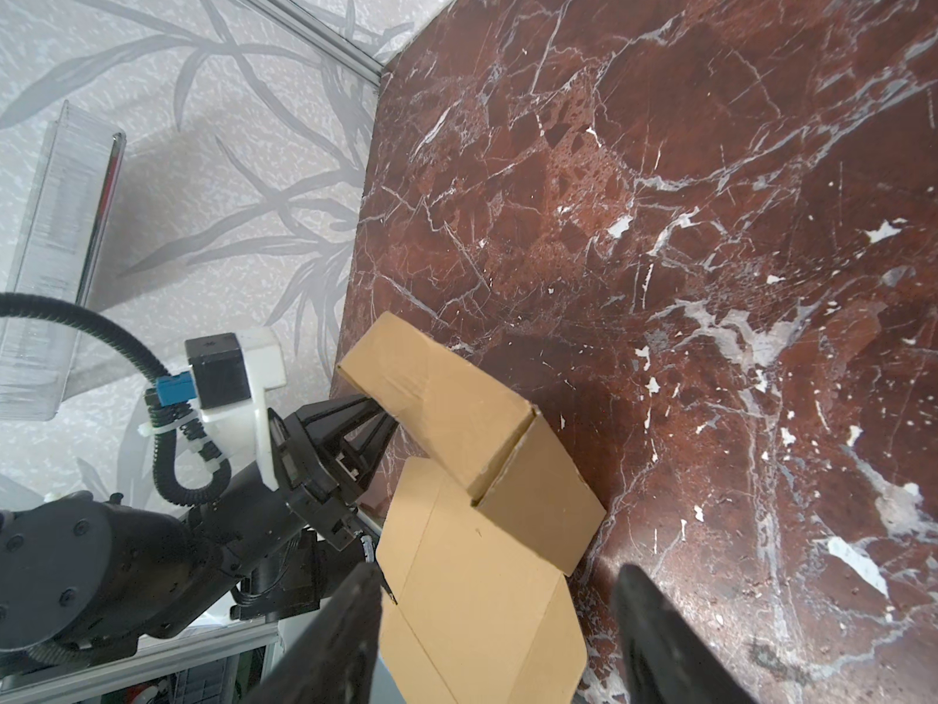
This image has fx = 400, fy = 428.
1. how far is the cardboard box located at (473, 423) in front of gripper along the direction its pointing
11.1 cm.
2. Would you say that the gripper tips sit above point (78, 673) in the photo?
Yes.
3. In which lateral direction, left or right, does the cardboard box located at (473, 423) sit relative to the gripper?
Left.
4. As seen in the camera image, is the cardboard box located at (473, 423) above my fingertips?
Yes.
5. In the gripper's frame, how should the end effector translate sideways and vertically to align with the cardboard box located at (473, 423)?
1.2 cm to the left, then 3.7 cm down.
